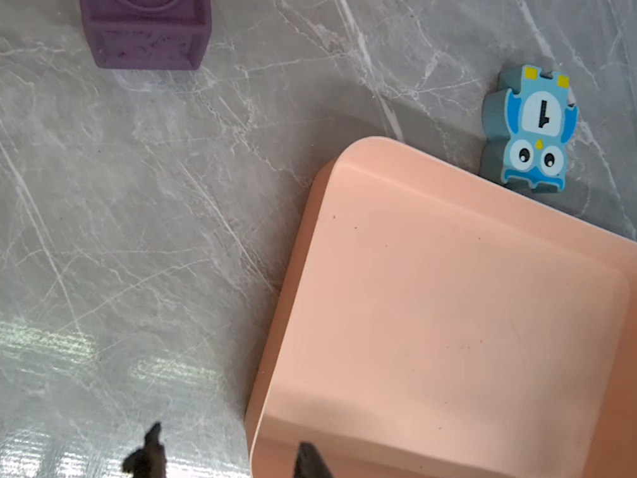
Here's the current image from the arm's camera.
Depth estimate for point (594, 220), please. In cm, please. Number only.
34.1

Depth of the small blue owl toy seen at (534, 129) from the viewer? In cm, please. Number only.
29.1

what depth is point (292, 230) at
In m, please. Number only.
0.253

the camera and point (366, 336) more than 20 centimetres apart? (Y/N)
Y.

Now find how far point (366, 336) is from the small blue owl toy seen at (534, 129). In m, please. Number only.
0.158

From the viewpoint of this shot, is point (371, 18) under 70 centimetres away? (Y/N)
Y.

